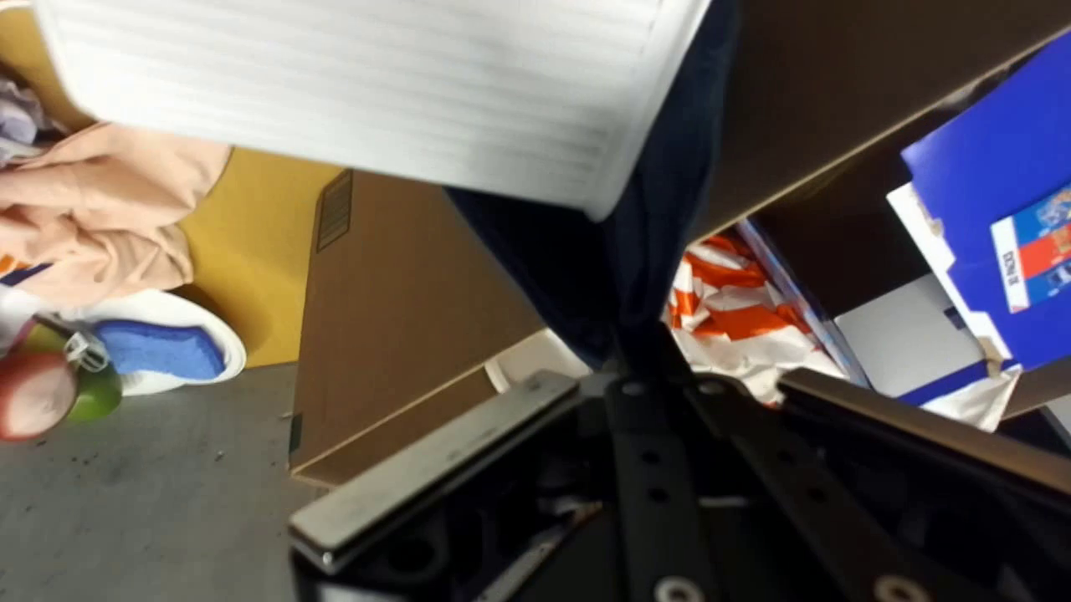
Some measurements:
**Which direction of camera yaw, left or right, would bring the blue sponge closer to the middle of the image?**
Left.

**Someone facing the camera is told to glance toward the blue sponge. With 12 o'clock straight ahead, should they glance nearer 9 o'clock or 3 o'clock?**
3 o'clock.

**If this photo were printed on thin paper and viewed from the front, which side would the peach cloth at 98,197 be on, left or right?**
Left.

